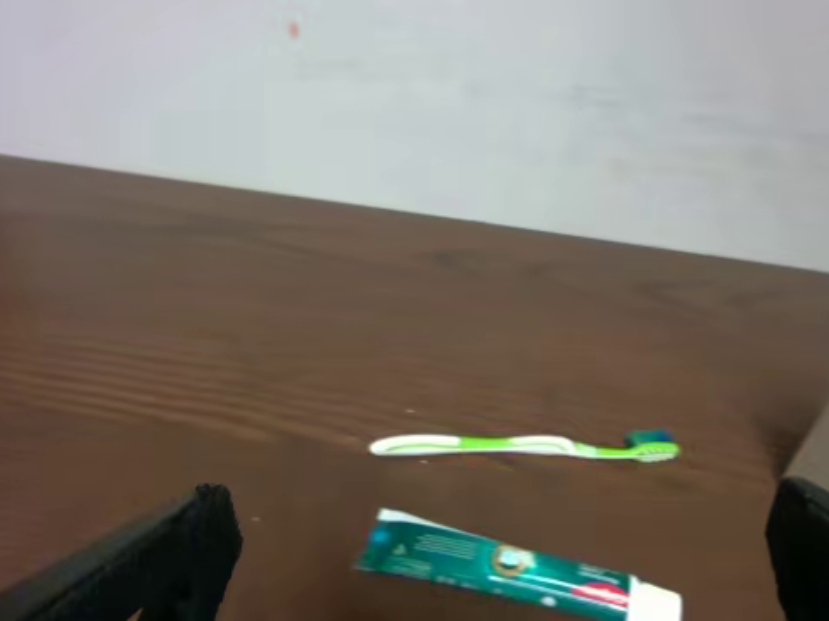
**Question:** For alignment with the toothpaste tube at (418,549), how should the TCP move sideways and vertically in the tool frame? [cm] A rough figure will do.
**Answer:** 3 cm left / 14 cm down

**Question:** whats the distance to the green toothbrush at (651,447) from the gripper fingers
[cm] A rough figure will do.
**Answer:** 28 cm

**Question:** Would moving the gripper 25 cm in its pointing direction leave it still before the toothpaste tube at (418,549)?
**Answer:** Nope

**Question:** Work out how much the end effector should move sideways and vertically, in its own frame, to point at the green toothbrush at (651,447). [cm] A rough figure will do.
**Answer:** 10 cm right / 16 cm down

